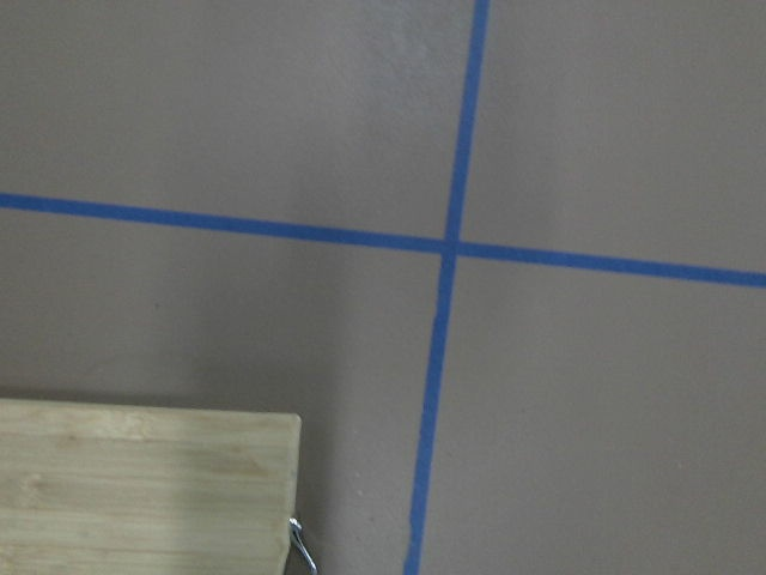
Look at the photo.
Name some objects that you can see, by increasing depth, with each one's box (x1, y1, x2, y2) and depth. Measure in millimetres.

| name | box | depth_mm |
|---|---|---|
| light wooden board | [0, 400, 300, 575] | 344 |
| silver metal hook | [288, 518, 318, 575] | 351 |

